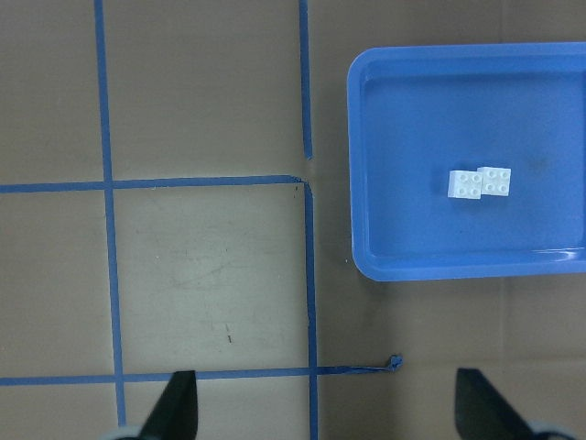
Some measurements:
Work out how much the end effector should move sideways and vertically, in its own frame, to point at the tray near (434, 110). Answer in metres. It's 0.155 m right and 0.153 m up in the gripper's frame.
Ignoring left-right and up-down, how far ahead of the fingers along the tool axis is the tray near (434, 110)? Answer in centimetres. 36.7 cm ahead.
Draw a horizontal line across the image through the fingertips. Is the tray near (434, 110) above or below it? The tray near (434, 110) appears above the fingertips in the image.
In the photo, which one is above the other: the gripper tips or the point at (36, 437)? The gripper tips appear above the point at (36, 437) in the photo.
